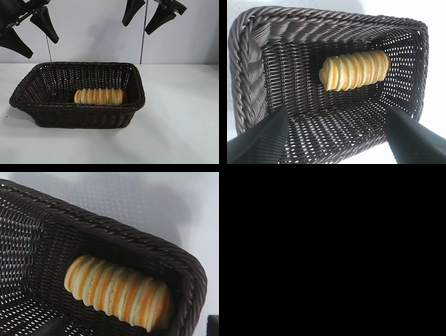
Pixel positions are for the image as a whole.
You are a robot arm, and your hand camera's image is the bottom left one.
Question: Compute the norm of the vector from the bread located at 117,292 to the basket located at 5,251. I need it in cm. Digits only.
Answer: 16.2

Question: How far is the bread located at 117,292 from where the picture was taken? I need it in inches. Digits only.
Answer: 11.8

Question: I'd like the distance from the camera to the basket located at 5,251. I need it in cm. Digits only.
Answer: 35.2

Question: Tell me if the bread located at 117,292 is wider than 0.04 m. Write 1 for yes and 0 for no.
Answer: 1

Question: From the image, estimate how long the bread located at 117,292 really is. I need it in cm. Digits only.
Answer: 13.1

